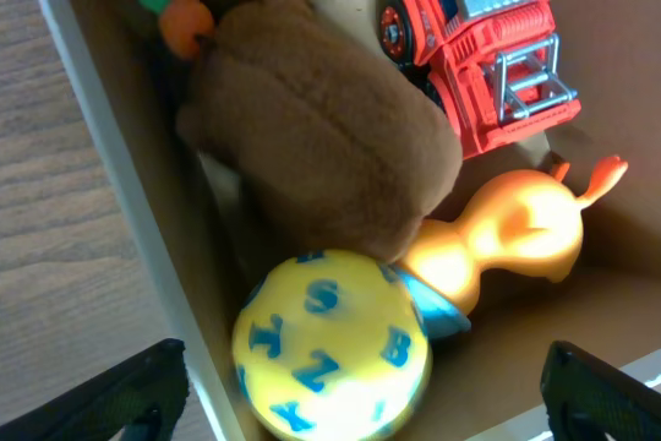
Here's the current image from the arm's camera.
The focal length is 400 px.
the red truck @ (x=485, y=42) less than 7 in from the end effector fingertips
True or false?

True.

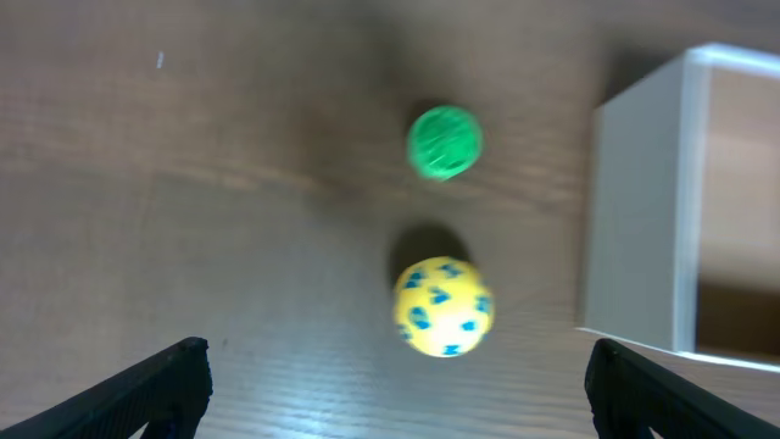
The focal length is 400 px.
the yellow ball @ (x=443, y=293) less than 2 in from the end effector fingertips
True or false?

False.

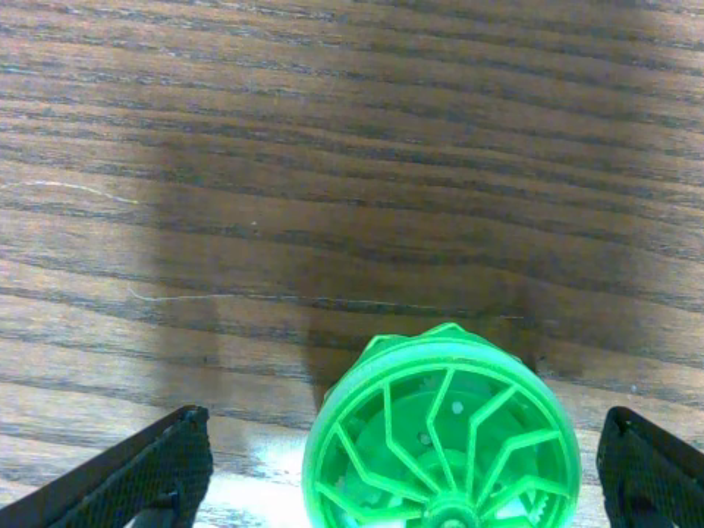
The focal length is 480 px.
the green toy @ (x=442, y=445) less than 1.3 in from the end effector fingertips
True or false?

True.

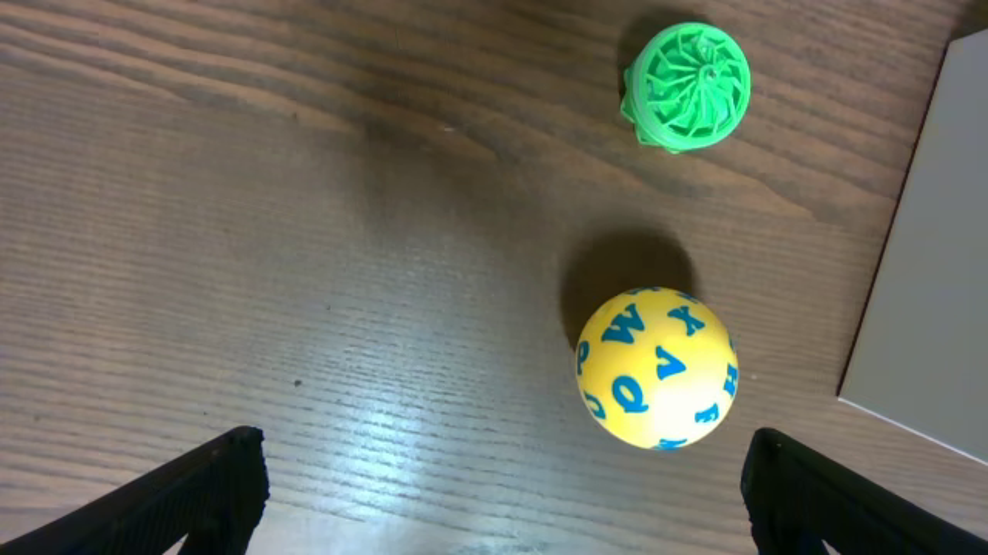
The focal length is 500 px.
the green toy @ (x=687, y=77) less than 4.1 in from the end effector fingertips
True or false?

False.

